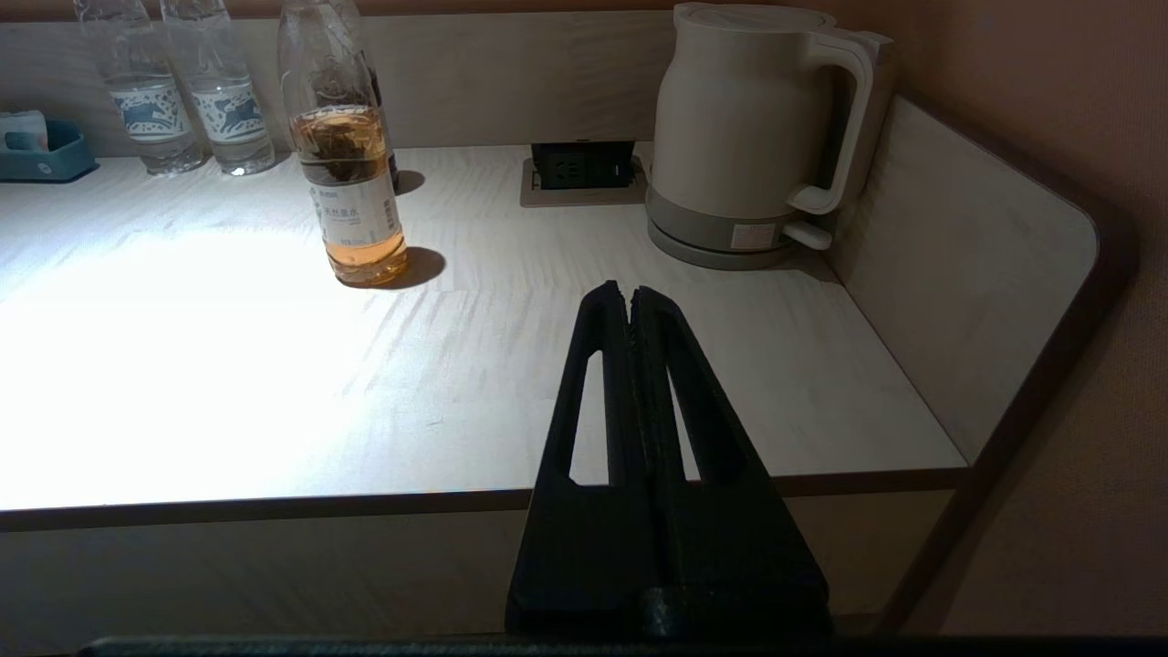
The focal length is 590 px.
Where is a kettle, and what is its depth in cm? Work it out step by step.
Pixel: (744, 97)
Edges: (656, 119), (871, 159)
Span in the image = √((871 − 656)² + (159 − 119)²) = 219 px
True span ≈ 16.7 cm
Distance from the camera = focal length × true span ÷ span in the image = 590 × 16.7 ÷ 219 = 45.0 cm
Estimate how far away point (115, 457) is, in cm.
34.5
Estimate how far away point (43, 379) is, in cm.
40.0
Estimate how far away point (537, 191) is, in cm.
63.0
